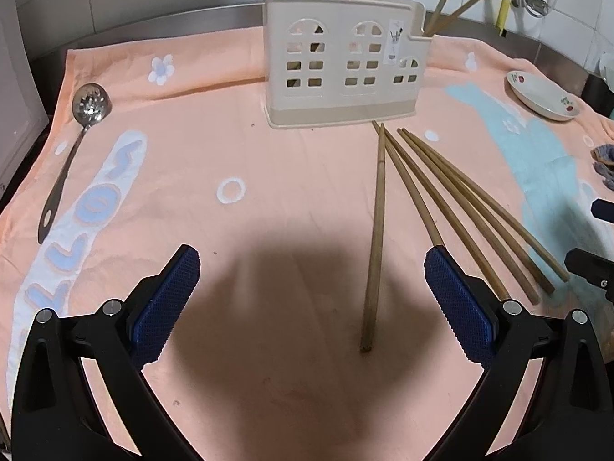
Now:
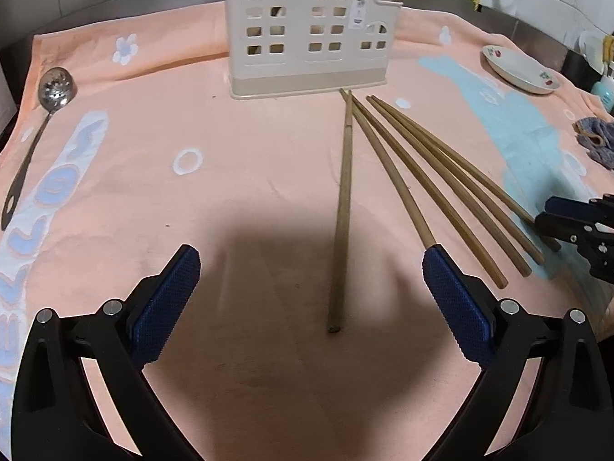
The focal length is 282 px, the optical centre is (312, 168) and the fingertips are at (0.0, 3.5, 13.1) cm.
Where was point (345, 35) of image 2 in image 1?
[379, 70]
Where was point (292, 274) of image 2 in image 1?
[330, 300]
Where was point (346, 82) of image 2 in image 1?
[379, 114]
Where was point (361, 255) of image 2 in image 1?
[391, 284]
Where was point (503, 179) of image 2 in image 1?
[521, 214]
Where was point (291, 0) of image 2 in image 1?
[329, 37]
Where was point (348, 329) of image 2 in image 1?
[378, 350]
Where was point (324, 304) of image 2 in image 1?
[358, 327]
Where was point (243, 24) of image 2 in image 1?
[283, 58]
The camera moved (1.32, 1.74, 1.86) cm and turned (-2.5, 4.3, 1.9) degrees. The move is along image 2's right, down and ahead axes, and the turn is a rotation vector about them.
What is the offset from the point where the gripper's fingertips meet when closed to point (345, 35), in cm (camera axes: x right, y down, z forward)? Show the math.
In image 1: (379, 70)
Lens distortion: too large to triangulate
Depth by eye ~ 26.8 cm
Right of the camera ~ 3.4 cm
Down from the camera ~ -13.9 cm
From the fingertips = (right, down, depth) - fingertips = (3.4, -13.9, 26.8) - (0.0, 3.5, 13.1) = (3.4, -17.4, 13.7) cm
If I closed now, would that point be between the fingertips? no
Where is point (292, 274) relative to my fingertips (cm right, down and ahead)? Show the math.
In image 1: (330, 300)
Lens distortion: too large to triangulate
Depth by eye ~ 15.2 cm
Right of the camera ~ -1.1 cm
Down from the camera ~ 6.0 cm
From the fingertips = (right, down, depth) - fingertips = (-1.1, 6.0, 15.2) - (0.0, 3.5, 13.1) = (-1.1, 2.5, 2.1) cm
If I closed now, would that point be between the fingertips? no
